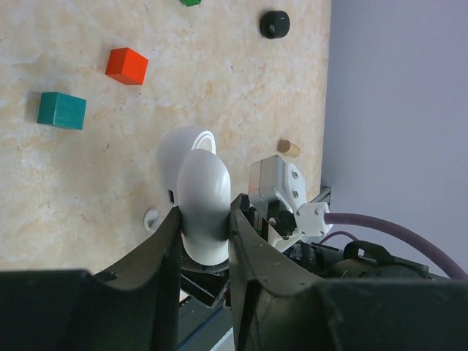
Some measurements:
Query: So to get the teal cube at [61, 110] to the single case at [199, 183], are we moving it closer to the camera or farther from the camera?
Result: Closer
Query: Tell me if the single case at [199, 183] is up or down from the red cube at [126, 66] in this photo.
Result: Down
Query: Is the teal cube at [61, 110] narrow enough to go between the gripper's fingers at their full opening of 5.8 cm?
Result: Yes
